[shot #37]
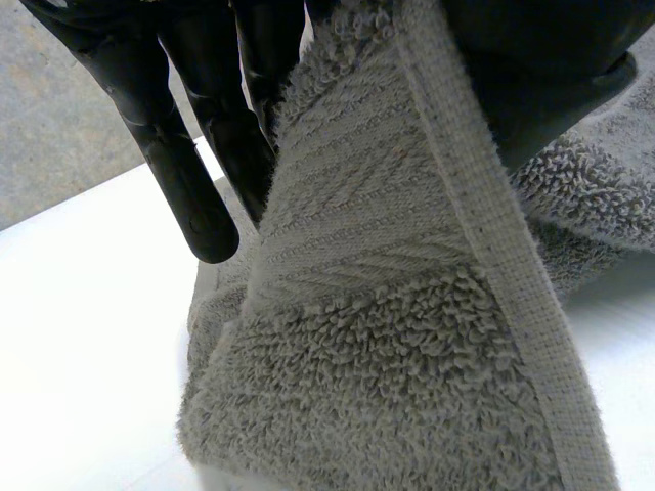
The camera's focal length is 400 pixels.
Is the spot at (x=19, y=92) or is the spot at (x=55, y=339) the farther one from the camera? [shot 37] the spot at (x=19, y=92)
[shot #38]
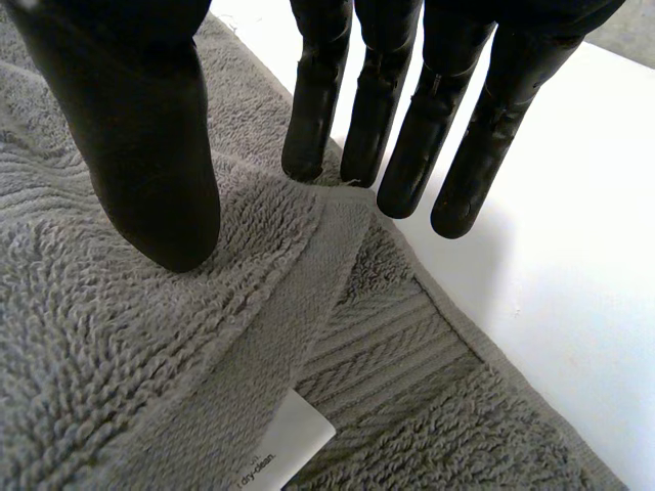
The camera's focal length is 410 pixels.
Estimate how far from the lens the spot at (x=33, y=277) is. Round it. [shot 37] about 43 centimeters
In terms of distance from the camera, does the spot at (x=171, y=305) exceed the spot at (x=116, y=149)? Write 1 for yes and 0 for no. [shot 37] 0
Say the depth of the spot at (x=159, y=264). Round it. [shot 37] about 40 centimeters
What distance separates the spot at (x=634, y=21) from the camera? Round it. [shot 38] about 43 centimeters
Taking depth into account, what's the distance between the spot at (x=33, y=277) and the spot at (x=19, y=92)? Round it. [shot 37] about 26 centimeters
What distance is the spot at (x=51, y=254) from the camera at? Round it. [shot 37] about 46 centimeters
